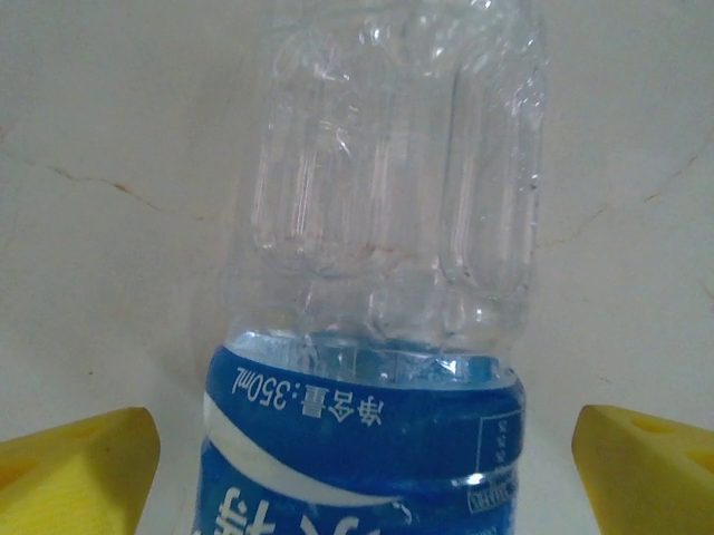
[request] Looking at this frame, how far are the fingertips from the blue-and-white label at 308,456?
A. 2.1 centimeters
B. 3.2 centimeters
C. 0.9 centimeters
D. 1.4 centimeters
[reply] B
